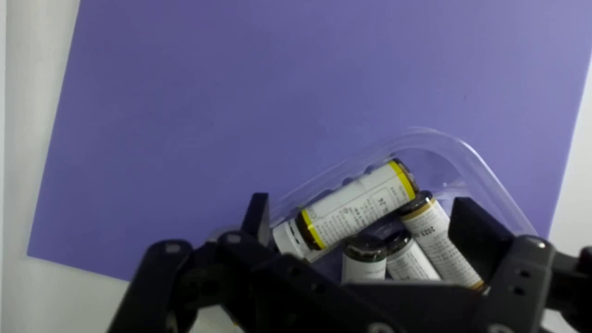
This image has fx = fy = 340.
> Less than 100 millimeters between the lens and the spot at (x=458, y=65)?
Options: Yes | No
No
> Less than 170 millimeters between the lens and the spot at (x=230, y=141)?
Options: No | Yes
No
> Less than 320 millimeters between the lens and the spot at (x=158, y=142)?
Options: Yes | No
Yes
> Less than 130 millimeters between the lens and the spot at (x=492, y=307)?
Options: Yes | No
Yes
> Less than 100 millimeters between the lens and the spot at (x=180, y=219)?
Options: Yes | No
No
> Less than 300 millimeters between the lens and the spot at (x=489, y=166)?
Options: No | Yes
Yes
